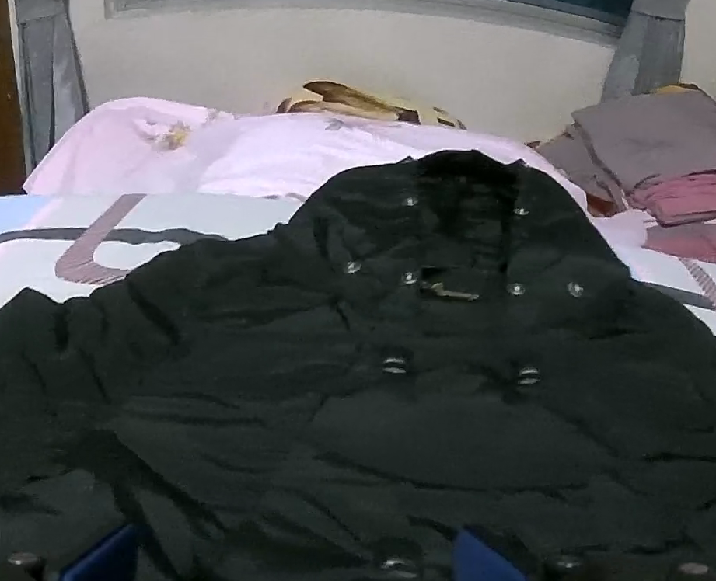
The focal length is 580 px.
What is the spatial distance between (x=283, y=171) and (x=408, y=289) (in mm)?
376

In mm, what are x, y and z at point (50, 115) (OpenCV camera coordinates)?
(-912, -576, 1551)

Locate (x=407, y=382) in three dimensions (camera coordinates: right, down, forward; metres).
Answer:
(0.027, 0.049, 0.309)

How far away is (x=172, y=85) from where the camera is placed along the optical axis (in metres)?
1.689

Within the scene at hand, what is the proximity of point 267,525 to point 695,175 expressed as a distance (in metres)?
1.340

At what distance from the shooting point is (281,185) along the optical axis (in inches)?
25.69

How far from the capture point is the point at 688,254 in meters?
1.157

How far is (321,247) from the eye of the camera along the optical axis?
401mm

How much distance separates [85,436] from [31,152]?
1.700 meters

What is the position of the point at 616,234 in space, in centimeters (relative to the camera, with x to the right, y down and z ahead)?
(37.6, -9.4, 79.2)

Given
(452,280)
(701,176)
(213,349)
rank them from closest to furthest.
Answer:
(213,349)
(452,280)
(701,176)

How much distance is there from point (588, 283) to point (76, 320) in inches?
13.11

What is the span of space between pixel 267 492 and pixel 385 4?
1713 mm

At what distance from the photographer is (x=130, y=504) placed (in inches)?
7.90

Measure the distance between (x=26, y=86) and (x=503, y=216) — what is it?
1599 mm

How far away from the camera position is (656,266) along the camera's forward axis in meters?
0.512

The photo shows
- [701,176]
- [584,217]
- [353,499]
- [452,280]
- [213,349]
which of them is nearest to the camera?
[353,499]

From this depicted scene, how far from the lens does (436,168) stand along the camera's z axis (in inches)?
22.75

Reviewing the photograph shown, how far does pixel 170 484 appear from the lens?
22.9 centimetres

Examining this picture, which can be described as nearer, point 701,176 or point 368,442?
point 368,442

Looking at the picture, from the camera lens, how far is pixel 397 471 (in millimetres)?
255

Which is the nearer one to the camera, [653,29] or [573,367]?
[573,367]

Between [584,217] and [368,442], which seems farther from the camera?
[584,217]
